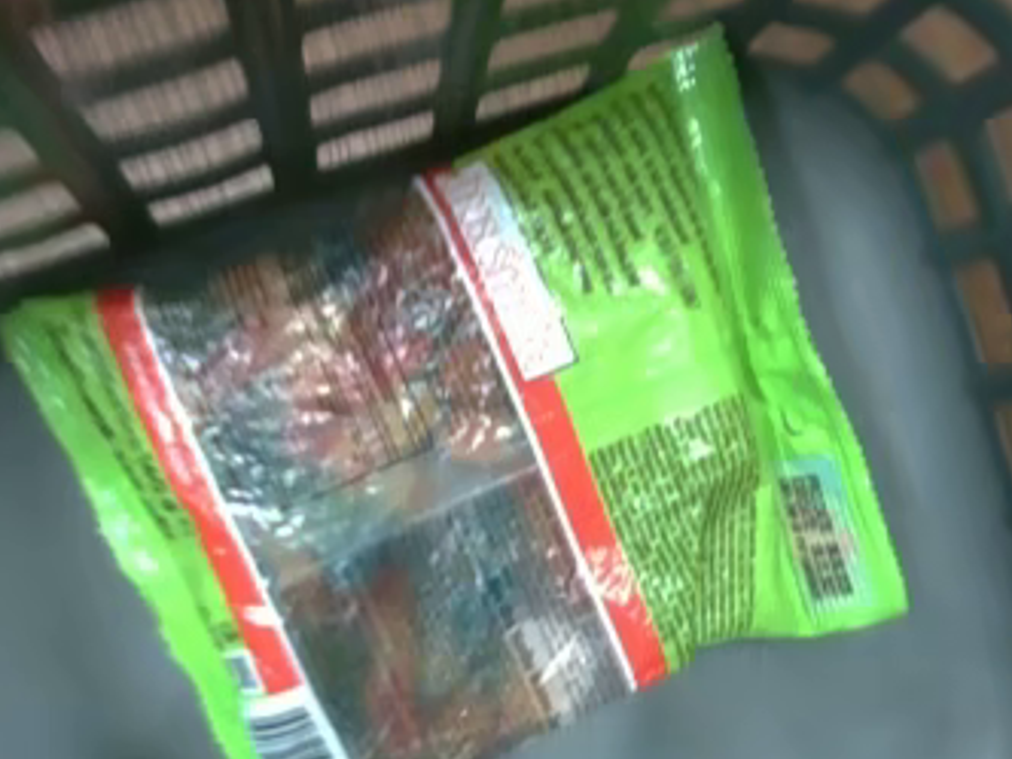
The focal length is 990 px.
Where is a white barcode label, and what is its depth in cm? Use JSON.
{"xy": [300, 751], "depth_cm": 21.8}
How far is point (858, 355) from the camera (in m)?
0.250
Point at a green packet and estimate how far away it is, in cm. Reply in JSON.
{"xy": [461, 446], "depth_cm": 21.9}
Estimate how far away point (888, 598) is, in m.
0.242
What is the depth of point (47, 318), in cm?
21.2
